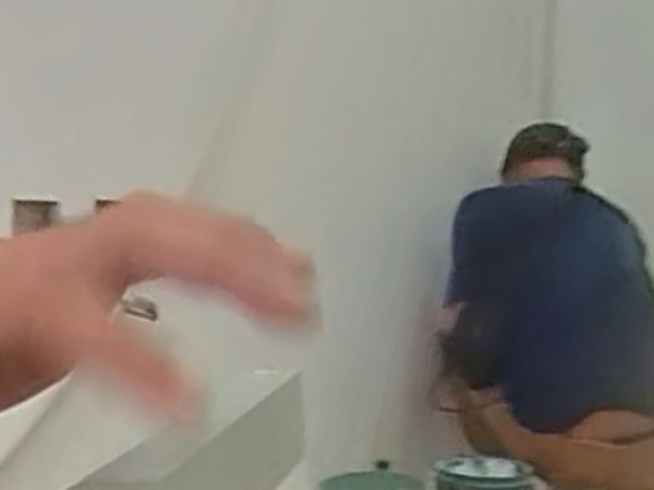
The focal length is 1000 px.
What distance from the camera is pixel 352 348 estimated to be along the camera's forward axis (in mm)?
2194

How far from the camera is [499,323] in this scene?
6.988 ft

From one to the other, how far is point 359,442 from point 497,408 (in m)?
0.294

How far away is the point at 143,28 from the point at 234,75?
14.5 centimetres

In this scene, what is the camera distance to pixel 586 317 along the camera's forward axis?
210.3 cm

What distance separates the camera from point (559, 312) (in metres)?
2.128

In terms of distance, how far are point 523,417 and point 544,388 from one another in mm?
77

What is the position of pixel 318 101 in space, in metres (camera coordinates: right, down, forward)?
(-0.014, -0.219, 1.558)

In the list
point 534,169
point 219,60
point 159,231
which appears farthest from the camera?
point 534,169

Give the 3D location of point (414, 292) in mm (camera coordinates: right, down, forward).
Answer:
(191, 107, 2227)

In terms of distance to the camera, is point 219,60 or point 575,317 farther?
point 575,317

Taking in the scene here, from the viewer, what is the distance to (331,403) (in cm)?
213.8

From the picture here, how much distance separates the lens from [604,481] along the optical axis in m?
2.022

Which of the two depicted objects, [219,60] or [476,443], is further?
[476,443]

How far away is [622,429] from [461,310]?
0.404m

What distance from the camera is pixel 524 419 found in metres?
2.060

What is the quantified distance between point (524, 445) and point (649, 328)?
338 mm

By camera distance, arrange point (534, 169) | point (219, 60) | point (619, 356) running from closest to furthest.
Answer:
point (219, 60), point (619, 356), point (534, 169)

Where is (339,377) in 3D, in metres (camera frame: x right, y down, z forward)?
(0.028, 0.288, 2.172)

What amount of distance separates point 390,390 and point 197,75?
956 mm

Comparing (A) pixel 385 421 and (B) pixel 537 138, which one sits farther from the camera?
(B) pixel 537 138

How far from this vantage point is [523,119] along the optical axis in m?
2.737

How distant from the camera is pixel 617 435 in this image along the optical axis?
2.000m
